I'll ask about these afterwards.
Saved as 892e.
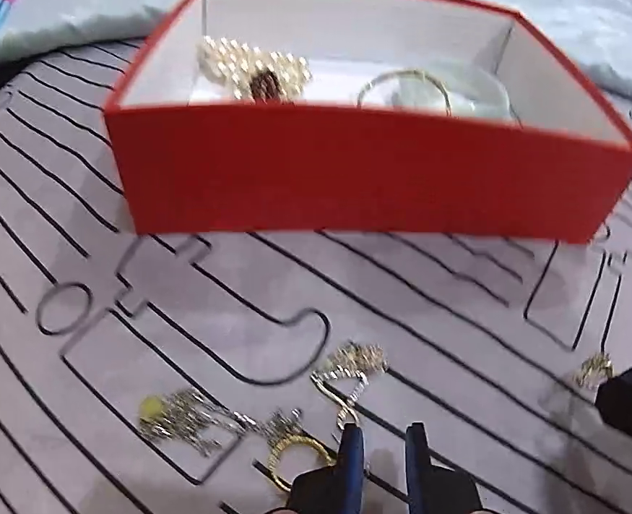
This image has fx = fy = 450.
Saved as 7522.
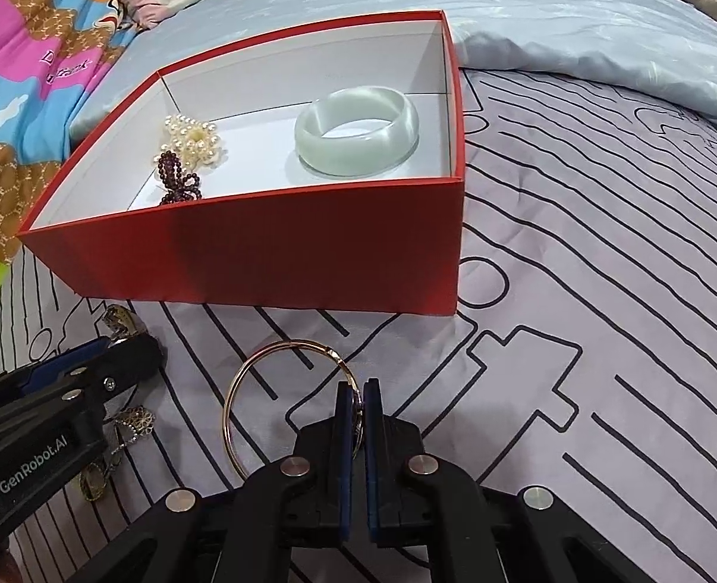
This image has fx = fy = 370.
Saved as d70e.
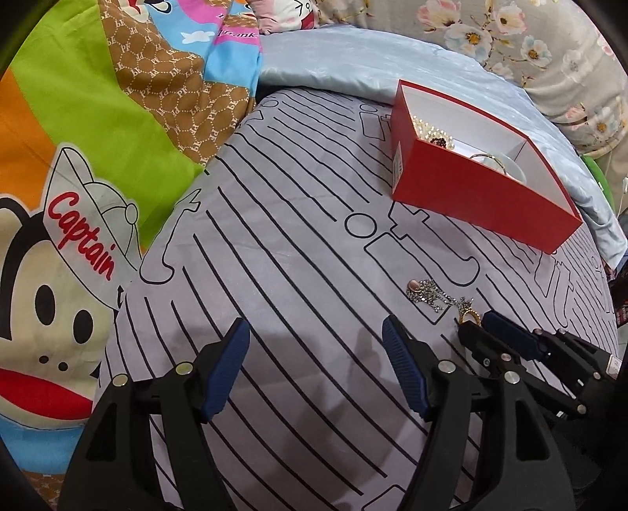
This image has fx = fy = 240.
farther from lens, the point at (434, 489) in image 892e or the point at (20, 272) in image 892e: the point at (20, 272) in image 892e
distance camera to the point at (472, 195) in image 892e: 18.0 cm
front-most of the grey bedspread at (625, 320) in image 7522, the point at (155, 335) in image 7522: the grey bedspread at (625, 320) in image 7522
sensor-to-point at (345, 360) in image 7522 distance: 13.8 cm
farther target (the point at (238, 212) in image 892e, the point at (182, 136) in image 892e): the point at (238, 212) in image 892e
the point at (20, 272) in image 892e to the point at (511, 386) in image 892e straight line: 21.9 cm
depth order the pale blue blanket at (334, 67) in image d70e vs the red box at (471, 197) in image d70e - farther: the pale blue blanket
